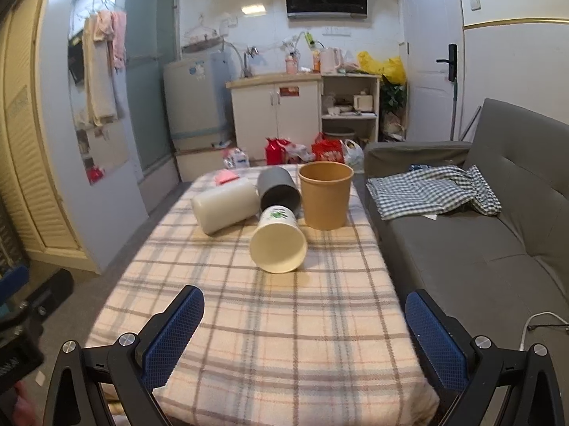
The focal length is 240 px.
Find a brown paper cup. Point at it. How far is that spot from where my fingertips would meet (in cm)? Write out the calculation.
Where the fingertips would meet: at (308, 285), depth ~ 12.9 cm
Brown paper cup: at (326, 195), depth ~ 35.4 cm
Forward = object depth - fingertip depth = 35.4 - 12.9 = 22.5 cm
Right of the fingertips ~ 2.8 cm
Down from the fingertips ~ -7.2 cm
Total distance = sqrt(forward**2 + right**2 + down**2) = sqrt(22.5**2 + 2.8**2 + (-7.2)**2) = 23.8 cm
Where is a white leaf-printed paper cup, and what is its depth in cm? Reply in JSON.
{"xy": [279, 244], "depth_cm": 30.0}
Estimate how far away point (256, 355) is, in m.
0.210
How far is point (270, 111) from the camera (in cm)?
179.6
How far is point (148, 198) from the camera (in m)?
1.508
